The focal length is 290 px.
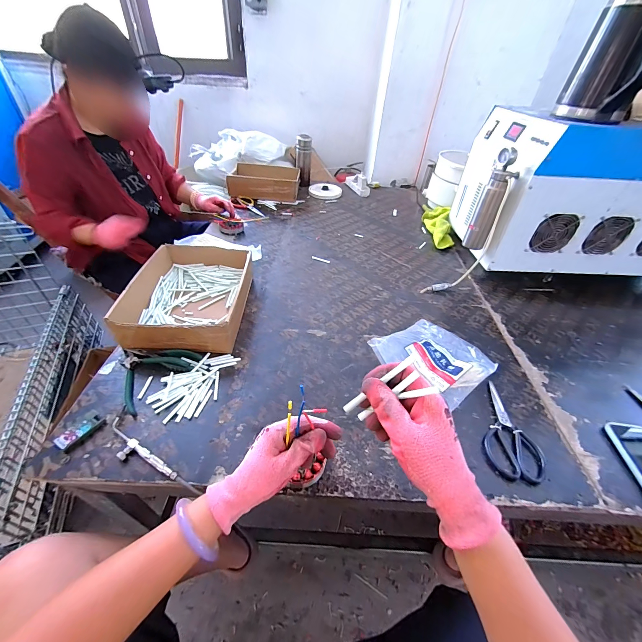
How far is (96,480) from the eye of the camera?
1.478 feet

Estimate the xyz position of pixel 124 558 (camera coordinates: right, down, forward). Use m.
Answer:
(-0.187, 0.227, 0.280)

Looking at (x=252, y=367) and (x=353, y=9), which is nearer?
(x=252, y=367)

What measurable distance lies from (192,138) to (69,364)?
1509 mm

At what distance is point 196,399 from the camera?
0.56m

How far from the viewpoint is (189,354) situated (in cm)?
63.2

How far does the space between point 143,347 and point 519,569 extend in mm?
681

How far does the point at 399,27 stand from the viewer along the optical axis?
119.9 cm

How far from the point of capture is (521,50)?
1230 millimetres

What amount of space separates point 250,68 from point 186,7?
1.190ft

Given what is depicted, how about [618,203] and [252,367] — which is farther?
[618,203]

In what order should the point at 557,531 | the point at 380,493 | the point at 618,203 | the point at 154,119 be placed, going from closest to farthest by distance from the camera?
the point at 380,493
the point at 618,203
the point at 557,531
the point at 154,119

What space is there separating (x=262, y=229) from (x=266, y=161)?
61.9cm

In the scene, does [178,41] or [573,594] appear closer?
[573,594]

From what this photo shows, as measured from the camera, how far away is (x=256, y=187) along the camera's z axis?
4.146ft

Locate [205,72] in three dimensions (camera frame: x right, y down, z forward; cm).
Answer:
(-62.6, -135.4, 159.6)

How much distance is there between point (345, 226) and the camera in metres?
1.17

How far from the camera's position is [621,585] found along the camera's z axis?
822 mm

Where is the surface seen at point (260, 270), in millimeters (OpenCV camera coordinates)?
(-188, -158, 910)

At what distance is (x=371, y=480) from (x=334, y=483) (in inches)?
2.38

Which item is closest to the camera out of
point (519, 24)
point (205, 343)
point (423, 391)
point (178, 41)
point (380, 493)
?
point (423, 391)

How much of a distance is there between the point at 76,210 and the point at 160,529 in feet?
3.38

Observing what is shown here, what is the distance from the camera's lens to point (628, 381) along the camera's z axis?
66.6 cm
